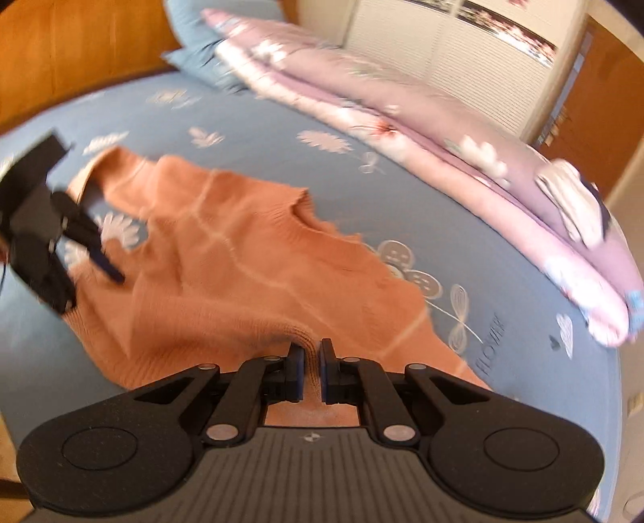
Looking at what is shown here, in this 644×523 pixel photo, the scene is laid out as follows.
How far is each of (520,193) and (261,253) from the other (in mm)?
632

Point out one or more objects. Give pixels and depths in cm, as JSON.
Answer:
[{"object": "orange sweater", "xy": [226, 274], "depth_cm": 37.1}, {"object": "blue flowered bed", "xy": [250, 121], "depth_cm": 74.5}, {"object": "blue pillow", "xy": [201, 44], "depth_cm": 83.1}, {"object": "folded pink quilt", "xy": [423, 133], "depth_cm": 68.2}]

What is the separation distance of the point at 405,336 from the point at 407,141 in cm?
56.9

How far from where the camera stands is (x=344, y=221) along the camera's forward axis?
0.537m

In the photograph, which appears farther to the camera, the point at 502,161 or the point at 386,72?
the point at 386,72

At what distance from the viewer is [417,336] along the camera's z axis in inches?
14.48

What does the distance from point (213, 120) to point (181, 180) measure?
38.3 cm

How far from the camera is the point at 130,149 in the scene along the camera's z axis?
56.1cm

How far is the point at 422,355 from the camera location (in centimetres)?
35.2

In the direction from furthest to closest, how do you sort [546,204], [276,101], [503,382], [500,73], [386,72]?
[500,73]
[276,101]
[386,72]
[546,204]
[503,382]

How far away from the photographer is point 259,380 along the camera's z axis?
8.3 cm

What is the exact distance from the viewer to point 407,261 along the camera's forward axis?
0.509 metres

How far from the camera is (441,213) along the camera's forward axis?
2.114 ft

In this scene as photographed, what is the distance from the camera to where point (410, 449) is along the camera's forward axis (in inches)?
2.05

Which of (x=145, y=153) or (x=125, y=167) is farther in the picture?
(x=145, y=153)

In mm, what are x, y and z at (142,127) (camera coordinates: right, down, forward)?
(-455, -400, 637)

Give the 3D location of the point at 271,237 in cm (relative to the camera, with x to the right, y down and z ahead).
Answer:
(-5.9, -5.6, 42.3)

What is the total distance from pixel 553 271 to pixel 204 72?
1.314 metres
